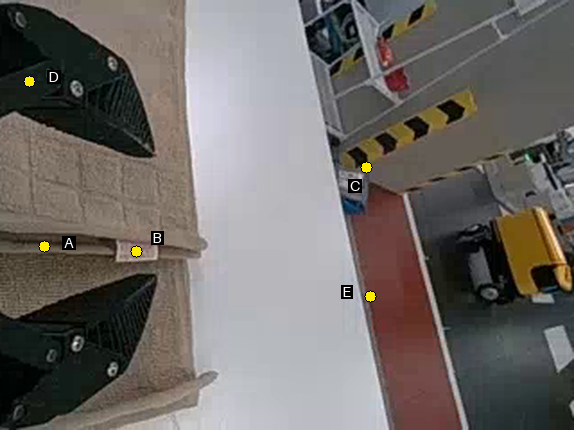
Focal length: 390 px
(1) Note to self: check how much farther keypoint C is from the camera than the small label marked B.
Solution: Just about 2.15 meters.
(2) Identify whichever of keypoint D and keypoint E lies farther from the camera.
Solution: Probably keypoint E.
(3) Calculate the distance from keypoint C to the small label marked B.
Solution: Estimated: 2.25 meters.
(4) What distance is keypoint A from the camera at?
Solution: About 0.22 meters.
